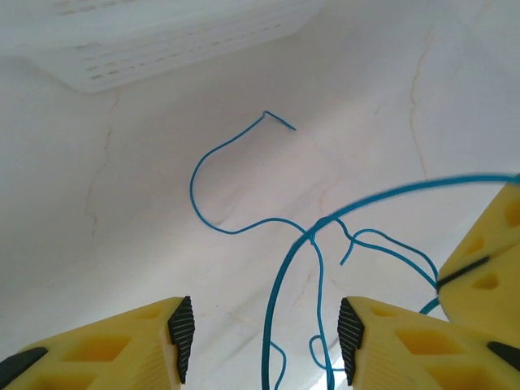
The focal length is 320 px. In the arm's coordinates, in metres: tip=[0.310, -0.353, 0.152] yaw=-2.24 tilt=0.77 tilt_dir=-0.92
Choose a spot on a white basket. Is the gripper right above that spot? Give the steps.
White basket: pixel (41, 32)
Going straight down, the gripper lands at: (221, 300)
Offset right in the image ≈ -0.086 m
Offset up in the image ≈ 0.108 m
Image right, in the arm's axes = (cos(yaw), sin(yaw)) = (cos(-2.24), sin(-2.24)) = (-0.620, -0.784)
Image up, in the arm's axes = (-sin(yaw), cos(yaw)) = (0.784, -0.620)
Move = offset right × image right + offset up × image up = -0.086 × (-0.620, -0.784) + 0.108 × (0.784, -0.620) = (0.138, 0.000) m
New position = tip + move = (0.310, -0.353) + (0.138, 0.000) = (0.448, -0.353) m
Distance to move = √(0.138² + 0.000²) = 0.138 m
Lined up (within 0.02 m)? 0.138 ≥ 0.02, so no
